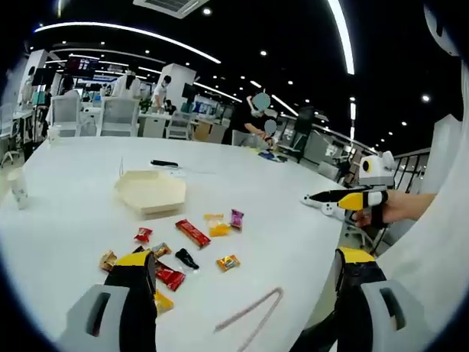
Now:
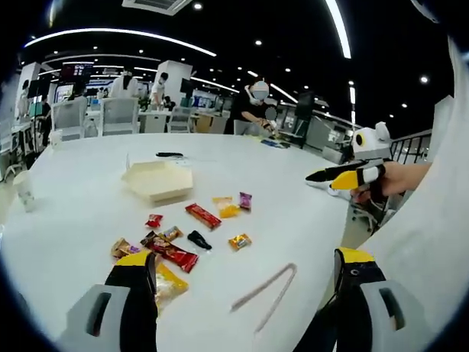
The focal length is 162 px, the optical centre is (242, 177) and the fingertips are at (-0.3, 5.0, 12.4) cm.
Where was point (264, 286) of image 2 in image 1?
[249, 308]
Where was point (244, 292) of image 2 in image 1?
[229, 313]
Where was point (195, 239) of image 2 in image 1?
[182, 257]
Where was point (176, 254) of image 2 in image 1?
[163, 272]
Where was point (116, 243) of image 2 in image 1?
[104, 255]
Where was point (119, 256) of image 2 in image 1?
[108, 268]
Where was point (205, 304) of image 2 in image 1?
[189, 323]
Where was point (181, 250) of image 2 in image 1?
[168, 268]
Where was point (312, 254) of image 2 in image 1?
[301, 278]
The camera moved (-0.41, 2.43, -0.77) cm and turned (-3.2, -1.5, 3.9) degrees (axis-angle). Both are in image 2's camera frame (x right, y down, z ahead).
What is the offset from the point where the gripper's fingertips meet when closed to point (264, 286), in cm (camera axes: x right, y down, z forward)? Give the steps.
Same point in image 1: (249, 308)
Lens distortion: too large to triangulate
Estimated depth ≈ 21.3 cm
Right of the camera ≈ 3.6 cm
Down from the camera ≈ 17.2 cm
From the fingertips = (right, down, depth) - fingertips = (3.6, 17.2, 21.3) - (-0.3, 5.0, 12.4) = (3.9, 12.2, 8.9) cm
Between the fingers? no
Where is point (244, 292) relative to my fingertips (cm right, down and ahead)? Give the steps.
Same point in image 1: (229, 313)
Lens distortion: too large to triangulate
Estimated depth ≈ 19.6 cm
Right of the camera ≈ 0.3 cm
Down from the camera ≈ 16.9 cm
From the fingertips = (right, down, depth) - fingertips = (0.3, 16.9, 19.6) - (-0.3, 5.0, 12.4) = (0.6, 11.9, 7.2) cm
Between the fingers? no
